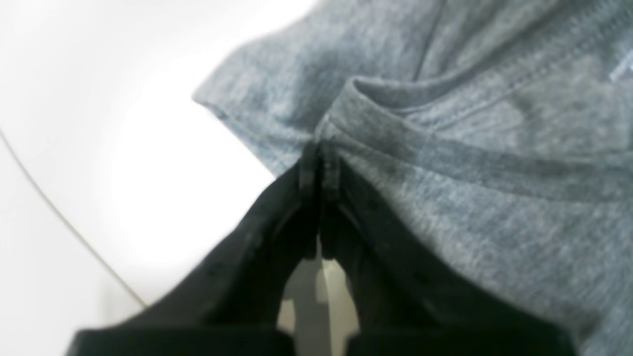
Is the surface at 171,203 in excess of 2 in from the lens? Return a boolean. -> True
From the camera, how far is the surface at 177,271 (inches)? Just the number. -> 4.5
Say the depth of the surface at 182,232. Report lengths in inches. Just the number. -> 4.4
